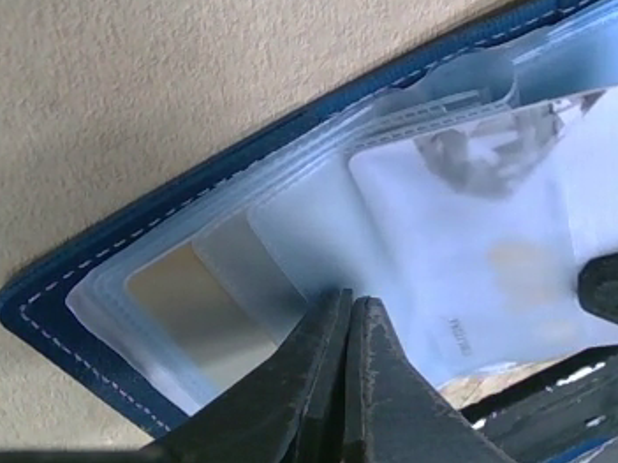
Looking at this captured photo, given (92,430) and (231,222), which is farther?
(92,430)

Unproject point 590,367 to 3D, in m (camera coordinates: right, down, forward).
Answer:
(0.092, 0.044, 0.240)

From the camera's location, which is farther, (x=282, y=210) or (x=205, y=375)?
(x=205, y=375)

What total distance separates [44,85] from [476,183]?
7.1cm

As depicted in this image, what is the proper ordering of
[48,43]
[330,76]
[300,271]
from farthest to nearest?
[300,271], [330,76], [48,43]

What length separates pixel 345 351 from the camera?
11.3cm

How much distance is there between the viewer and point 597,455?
0.943 feet

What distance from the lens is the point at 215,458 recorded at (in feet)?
0.243

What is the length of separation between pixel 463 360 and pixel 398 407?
8.8 centimetres

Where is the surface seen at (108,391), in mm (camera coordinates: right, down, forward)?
(-37, 29, 147)

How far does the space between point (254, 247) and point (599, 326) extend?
8.5 centimetres

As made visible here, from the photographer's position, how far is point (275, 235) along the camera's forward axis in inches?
5.25

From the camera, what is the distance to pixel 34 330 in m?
0.129

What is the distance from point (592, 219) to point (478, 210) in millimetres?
23

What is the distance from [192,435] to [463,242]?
0.251 feet

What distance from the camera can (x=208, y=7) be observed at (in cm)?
10.2

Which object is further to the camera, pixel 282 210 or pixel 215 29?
pixel 282 210

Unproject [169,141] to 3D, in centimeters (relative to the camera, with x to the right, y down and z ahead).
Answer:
(-2.1, -1.4, 11.6)

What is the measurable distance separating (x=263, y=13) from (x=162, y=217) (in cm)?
3.7

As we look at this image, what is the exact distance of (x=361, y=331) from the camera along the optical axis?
0.119m

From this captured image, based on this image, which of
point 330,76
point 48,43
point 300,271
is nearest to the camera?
point 48,43

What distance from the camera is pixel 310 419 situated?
86 mm

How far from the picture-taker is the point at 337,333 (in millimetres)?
119
